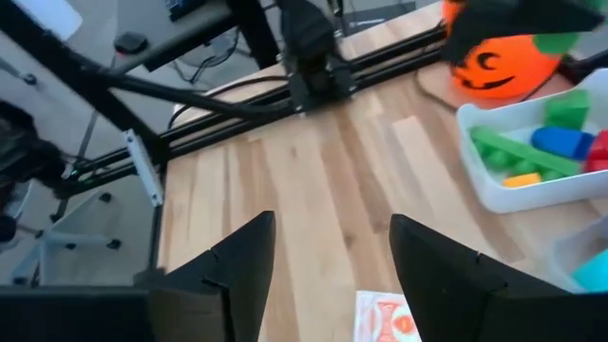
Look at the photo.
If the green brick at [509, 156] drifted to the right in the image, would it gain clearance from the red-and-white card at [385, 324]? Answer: Yes
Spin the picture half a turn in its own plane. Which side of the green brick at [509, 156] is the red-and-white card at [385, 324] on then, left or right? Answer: Right
